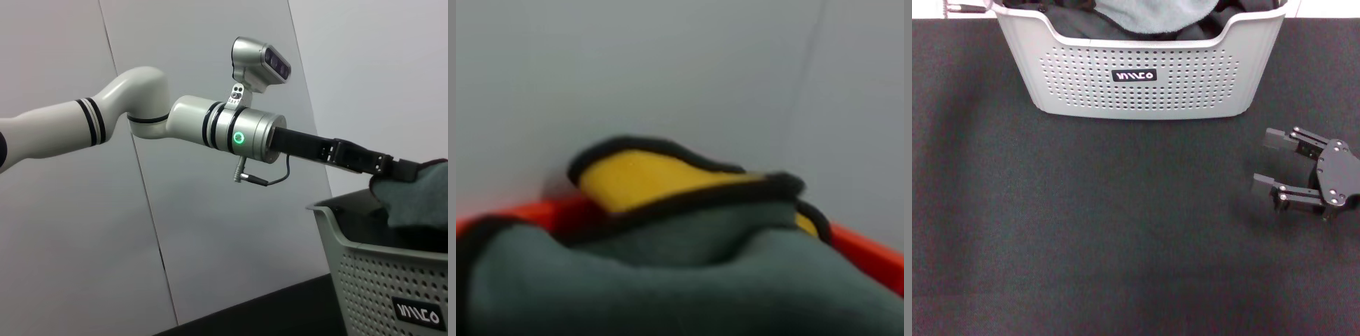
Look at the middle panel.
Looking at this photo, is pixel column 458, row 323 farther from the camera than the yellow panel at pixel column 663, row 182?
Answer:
no
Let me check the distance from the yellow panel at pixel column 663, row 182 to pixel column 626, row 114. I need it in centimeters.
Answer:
4.9
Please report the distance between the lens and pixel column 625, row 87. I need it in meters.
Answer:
0.378
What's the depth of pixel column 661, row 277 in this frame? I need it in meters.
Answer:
0.253
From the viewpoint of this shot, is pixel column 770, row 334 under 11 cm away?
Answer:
no
